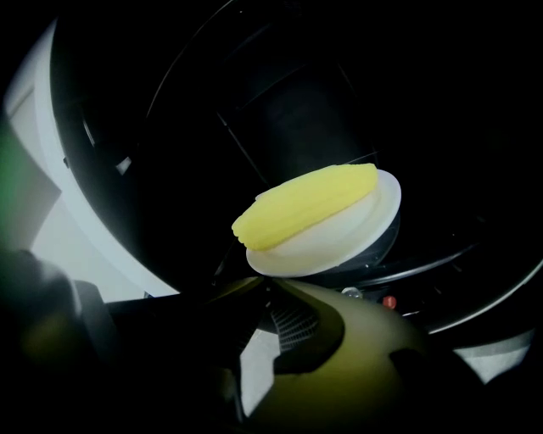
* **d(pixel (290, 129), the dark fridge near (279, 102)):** 6 centimeters
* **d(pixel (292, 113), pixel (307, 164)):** 11 centimeters
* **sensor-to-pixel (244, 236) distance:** 12 centimeters
